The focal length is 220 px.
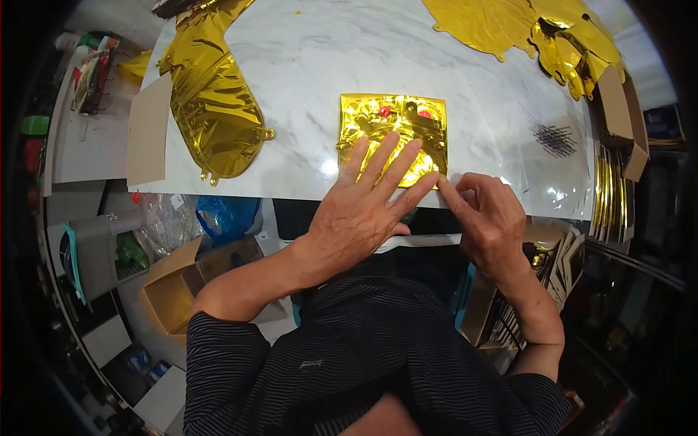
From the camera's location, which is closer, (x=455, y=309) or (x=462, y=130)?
(x=462, y=130)

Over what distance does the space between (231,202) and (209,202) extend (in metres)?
0.089

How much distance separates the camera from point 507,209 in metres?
0.202

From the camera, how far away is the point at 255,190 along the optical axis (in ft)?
0.900

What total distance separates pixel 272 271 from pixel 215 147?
0.194 m

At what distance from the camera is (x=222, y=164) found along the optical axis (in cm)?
27.1

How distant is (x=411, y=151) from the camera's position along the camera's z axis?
249 millimetres

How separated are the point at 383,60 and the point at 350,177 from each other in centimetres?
16.9

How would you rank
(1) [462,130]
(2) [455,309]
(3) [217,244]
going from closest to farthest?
1. (1) [462,130]
2. (2) [455,309]
3. (3) [217,244]

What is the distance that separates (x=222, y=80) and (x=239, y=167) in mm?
150

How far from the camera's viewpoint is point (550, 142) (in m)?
0.239

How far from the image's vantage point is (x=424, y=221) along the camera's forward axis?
52.6 cm

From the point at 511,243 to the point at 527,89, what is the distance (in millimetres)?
249

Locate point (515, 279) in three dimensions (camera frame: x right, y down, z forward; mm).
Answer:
(211, 90, 224)

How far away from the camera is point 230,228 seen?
67.9 centimetres

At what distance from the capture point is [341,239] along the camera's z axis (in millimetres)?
246

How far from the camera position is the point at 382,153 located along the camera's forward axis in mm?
249

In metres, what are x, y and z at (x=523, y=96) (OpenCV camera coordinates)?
(0.263, -0.174, 0.234)

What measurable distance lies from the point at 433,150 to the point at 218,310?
13.75 inches

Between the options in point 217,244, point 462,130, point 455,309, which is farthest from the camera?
point 217,244

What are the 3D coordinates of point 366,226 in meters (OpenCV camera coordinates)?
(0.016, 0.018, 0.245)
